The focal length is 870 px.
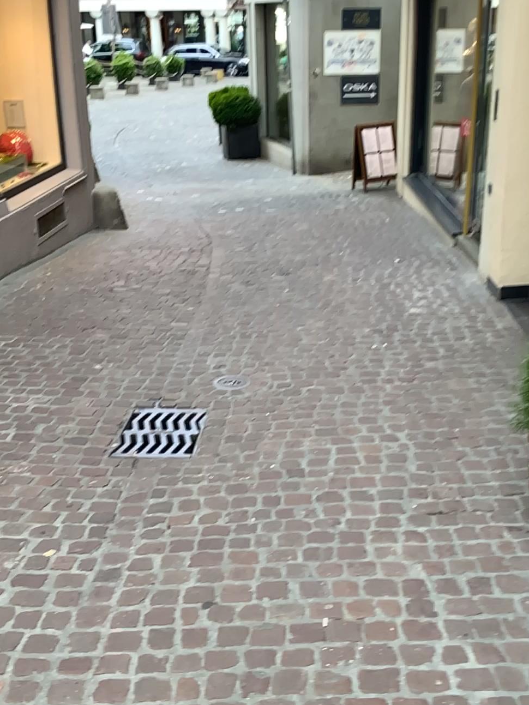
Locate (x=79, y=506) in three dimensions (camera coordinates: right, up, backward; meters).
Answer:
(-0.72, -0.60, -3.40)

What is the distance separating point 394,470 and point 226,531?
0.83 m

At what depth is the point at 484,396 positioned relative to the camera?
437 cm

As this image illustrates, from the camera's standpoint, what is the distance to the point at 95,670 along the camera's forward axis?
7.98 feet

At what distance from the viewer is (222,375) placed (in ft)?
16.0

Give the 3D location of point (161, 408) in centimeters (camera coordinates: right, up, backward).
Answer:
(-52, -29, -442)

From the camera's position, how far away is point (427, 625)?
256 centimetres

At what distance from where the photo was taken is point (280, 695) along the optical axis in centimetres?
230

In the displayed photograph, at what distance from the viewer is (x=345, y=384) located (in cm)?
467

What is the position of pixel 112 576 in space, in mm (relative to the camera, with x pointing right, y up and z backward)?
(-505, -746, -2908)

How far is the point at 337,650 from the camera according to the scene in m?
2.47

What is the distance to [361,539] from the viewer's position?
3090 mm

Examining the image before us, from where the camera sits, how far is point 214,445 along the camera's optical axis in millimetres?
3992
